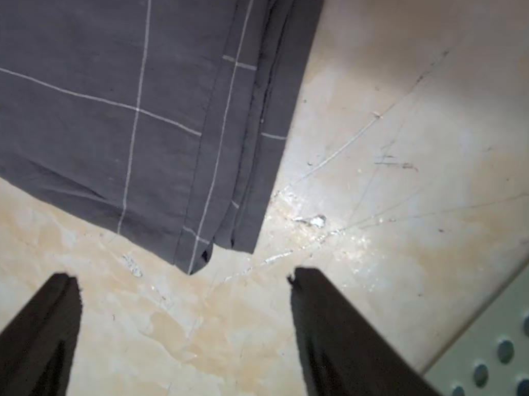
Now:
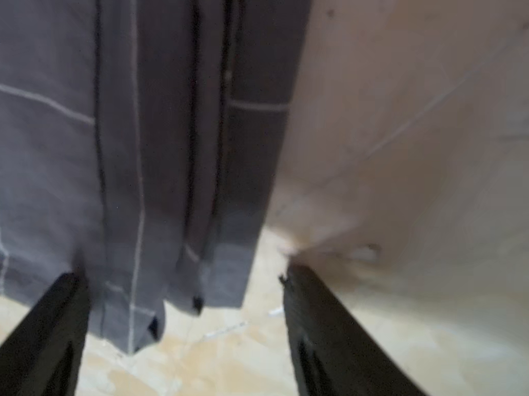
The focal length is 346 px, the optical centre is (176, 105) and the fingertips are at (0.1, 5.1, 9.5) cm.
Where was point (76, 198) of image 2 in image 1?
[179, 173]
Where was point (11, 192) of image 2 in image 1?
[140, 170]
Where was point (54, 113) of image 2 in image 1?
[179, 129]
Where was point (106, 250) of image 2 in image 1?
[188, 205]
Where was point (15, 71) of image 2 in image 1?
[163, 109]
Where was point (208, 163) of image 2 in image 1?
[245, 162]
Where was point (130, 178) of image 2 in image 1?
[211, 164]
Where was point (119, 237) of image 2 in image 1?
[197, 197]
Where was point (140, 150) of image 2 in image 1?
[220, 150]
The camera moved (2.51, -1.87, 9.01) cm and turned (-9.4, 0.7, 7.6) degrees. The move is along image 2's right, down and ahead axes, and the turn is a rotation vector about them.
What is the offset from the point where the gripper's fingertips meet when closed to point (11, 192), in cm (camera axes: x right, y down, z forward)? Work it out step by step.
Match in image 1: (140, 170)
Lens distortion: small
With the camera's turn undone = (140, 170) rotated by (9.4, -0.7, -7.6) degrees = (141, 117)
Disparity in x = 141 − 11 = 130 px
Pixels from centre = 141 − 176 = -35 px
Depth = (focal length × move right − pixels from centre × move ahead) ÷ disparity = (346 × 2.51 − (-35) × 9.01) ÷ 130 = (868.46 − (-315.35)) ÷ 130 = 1183.81 ÷ 130 = 9.1 cm
Right of the camera ≈ -4.4 cm
Down from the camera ≈ 2.1 cm
Offset = (right, down, depth) − fingertips = (-4.4, 2.1, 9.1) − (0.1, 5.1, 9.5) = (-4.5, -3.0, -0.4) cm
Is that point where the fingertips would close? no
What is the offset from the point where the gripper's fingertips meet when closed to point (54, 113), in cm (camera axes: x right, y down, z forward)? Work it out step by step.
Match in image 1: (179, 129)
Lens distortion: small
With the camera's turn undone = (179, 129) rotated by (9.4, -0.7, -7.6) degrees = (174, 72)
Disparity in x = 174 − 54 = 120 px
Pixels from centre = 174 − 176 = -2 px
Depth = (focal length × move right − pixels from centre × move ahead) ÷ disparity = (346 × 2.51 − (-2) × 9.01) ÷ 120 = (868.46 − (-18.02)) ÷ 120 = 886.48 ÷ 120 = 7.4 cm
Right of the camera = (x − centre x) × depth ÷ focal length = (54 − 176) × 7.4 ÷ 346 = -2.6 cm
Down from the camera = (y − centre y) × depth ÷ focal length = (113 − 105) × 7.4 ÷ 346 = 0.2 cm
Offset = (right, down, depth) − fingertips = (-2.6, 0.2, 7.4) − (0.1, 5.1, 9.5) = (-2.7, -4.9, -2.1) cm
Is that point where the fingertips would close? no
